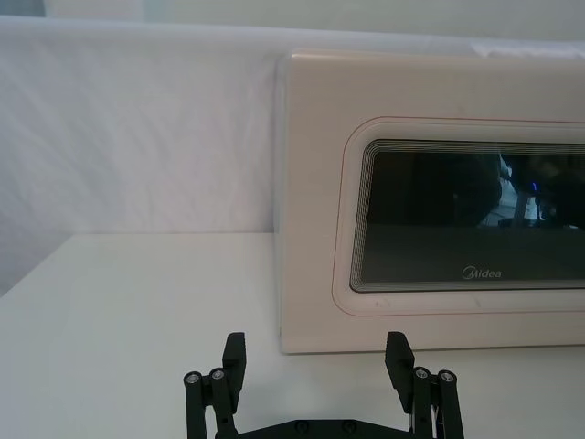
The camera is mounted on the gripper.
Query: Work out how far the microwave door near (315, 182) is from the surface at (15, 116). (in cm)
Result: Somewhere around 46.0 cm.
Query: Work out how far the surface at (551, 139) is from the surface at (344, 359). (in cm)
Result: Somewhere around 24.6 cm.
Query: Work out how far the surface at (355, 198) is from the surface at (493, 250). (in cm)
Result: Somewhere around 12.9 cm.
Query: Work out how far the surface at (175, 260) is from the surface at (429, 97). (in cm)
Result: Somewhere around 38.8 cm.
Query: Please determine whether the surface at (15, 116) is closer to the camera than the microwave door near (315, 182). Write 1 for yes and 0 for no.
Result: 0
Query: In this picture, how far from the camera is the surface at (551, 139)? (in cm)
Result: Approximately 25.1 cm.
